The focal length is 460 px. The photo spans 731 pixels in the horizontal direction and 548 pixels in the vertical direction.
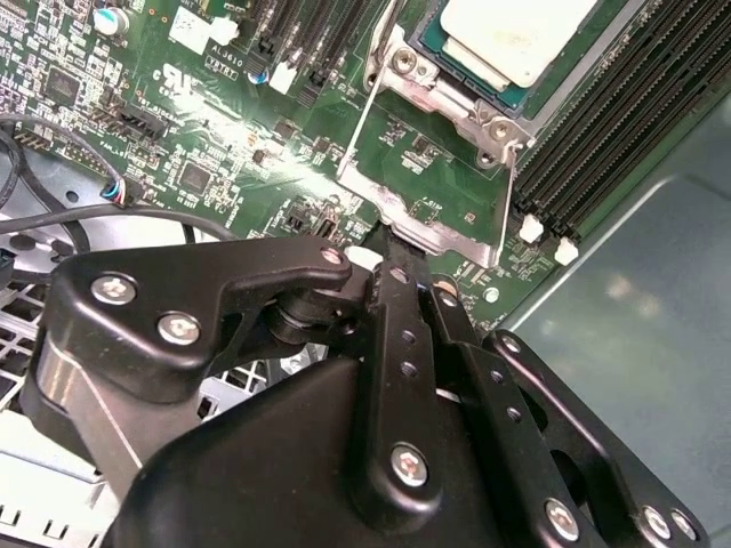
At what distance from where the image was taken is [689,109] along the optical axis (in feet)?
0.57

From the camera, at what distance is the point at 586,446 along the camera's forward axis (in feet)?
0.31

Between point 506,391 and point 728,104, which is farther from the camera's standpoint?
point 728,104

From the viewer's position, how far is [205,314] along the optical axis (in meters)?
0.07

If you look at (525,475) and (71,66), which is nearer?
(525,475)

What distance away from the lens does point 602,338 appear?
0.18m

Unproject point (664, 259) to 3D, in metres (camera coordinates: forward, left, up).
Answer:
(0.167, -0.112, 0.005)

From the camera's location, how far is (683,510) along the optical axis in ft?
0.28

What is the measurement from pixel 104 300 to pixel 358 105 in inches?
5.37

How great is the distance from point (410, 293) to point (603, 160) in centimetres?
12.2

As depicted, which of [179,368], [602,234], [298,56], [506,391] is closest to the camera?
[179,368]

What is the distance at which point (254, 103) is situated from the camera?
0.18 m

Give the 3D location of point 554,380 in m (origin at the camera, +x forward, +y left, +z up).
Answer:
(0.111, -0.047, -0.027)

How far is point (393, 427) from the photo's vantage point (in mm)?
67

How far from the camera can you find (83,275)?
69 mm

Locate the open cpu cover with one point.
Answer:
(417, 217)

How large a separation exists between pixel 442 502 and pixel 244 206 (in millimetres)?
162

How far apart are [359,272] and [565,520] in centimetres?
8.1
